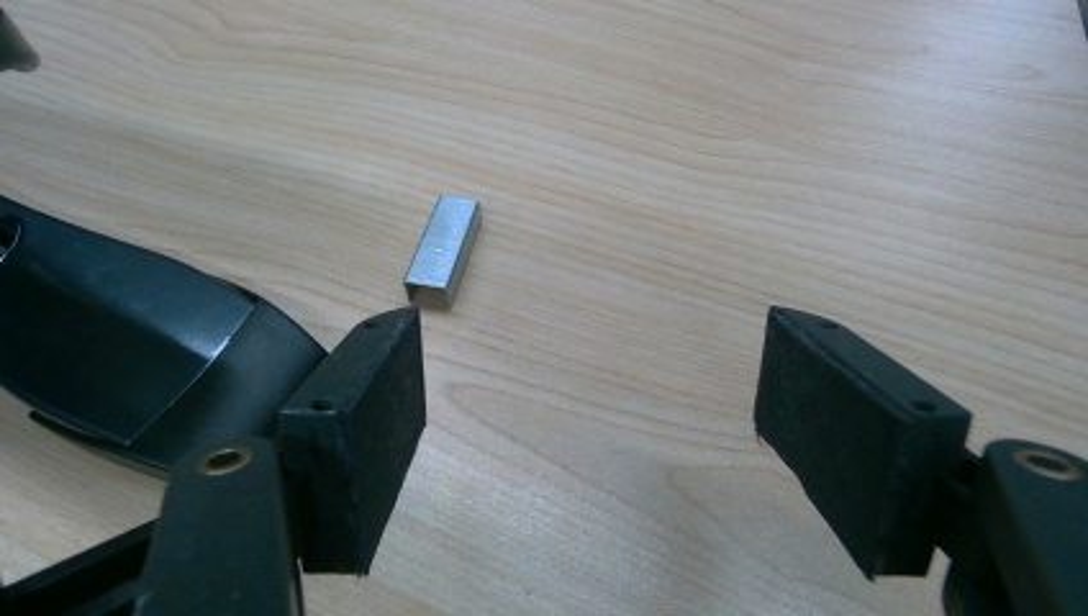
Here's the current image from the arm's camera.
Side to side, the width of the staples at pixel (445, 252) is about 1.5cm.
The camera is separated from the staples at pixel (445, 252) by 16.0cm.
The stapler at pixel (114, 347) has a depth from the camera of 13.6cm.
